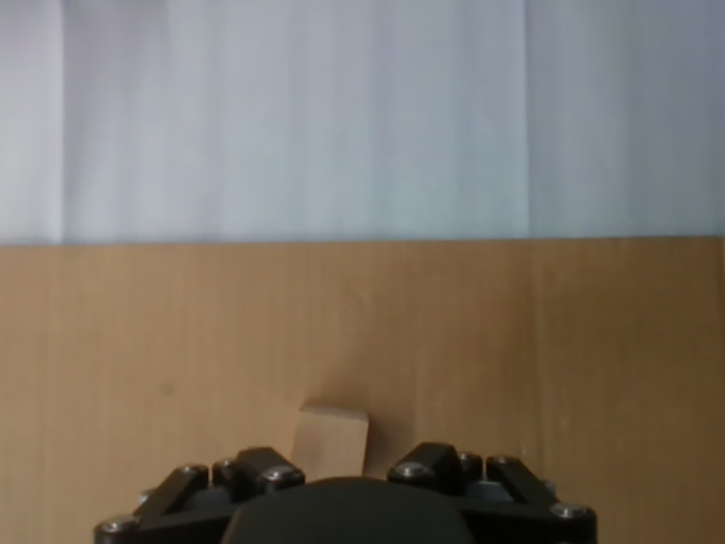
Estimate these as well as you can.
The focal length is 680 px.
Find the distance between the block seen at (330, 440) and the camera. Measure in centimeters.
27.5 cm
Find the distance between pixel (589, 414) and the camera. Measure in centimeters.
30.4 cm
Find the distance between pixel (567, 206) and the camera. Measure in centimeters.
31.8 cm
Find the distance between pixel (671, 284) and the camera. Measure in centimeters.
31.0 cm
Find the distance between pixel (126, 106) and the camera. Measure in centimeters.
32.0 cm
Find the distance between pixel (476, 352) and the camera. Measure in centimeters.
30.7 cm
